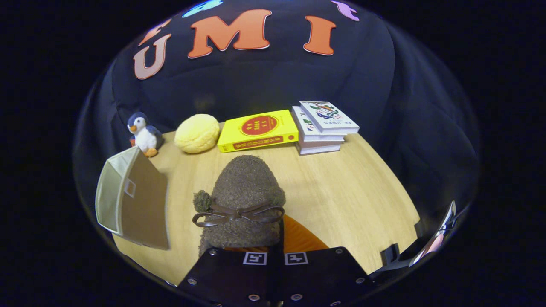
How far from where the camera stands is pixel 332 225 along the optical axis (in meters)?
0.26

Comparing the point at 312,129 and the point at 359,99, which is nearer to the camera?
the point at 312,129

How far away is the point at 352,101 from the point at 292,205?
29.34 inches

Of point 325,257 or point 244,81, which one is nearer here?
point 325,257

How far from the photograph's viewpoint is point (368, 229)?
0.24 m

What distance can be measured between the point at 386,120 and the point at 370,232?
0.90m

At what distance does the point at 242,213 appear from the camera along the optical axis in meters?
0.11

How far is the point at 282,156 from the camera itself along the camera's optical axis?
17.55 inches

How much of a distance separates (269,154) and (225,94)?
0.42 metres

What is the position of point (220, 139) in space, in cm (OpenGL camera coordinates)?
(-19.0, 7.6, -43.9)

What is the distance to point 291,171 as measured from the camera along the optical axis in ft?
1.30

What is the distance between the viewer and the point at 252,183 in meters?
0.15

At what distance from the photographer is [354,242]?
219mm

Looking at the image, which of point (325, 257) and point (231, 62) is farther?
point (231, 62)

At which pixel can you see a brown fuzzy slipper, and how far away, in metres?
(242, 200), 0.128 metres

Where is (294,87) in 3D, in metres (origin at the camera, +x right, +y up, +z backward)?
(0.083, 0.395, -0.588)

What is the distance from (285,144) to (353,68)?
626 mm

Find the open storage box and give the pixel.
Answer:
[132, 200]

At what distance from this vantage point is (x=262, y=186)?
0.478ft

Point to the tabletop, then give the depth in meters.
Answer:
(341, 192), 0.337 meters
